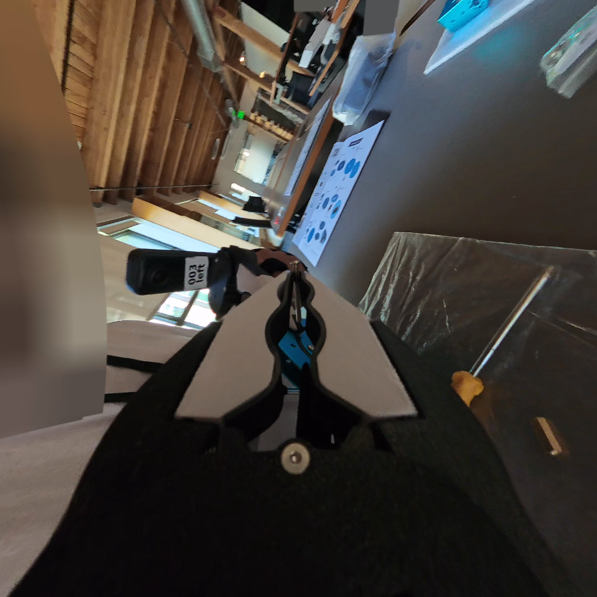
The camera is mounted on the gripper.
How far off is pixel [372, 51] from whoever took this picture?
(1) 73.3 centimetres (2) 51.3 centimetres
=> 2
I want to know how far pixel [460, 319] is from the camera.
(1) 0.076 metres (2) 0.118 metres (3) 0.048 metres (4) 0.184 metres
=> 4
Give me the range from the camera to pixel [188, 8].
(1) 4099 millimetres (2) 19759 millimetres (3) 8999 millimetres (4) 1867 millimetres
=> 1
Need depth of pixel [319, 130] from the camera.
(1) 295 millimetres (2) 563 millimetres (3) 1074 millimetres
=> 3
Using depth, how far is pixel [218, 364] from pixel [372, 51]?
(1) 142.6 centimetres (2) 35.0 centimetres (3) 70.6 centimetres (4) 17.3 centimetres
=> 3
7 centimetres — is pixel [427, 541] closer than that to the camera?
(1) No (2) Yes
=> 2
